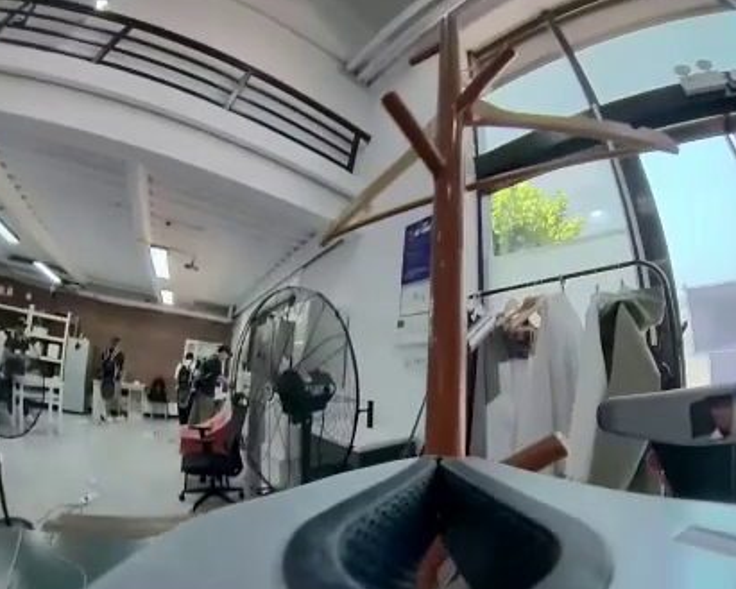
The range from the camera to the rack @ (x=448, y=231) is 22.4 cm.
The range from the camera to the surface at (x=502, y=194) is 174.8 cm.
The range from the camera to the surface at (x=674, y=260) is 76.4 cm.
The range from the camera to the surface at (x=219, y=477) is 234.9 cm.
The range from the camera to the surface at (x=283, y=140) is 208.8 cm.
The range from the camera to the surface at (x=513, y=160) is 161.8 cm.
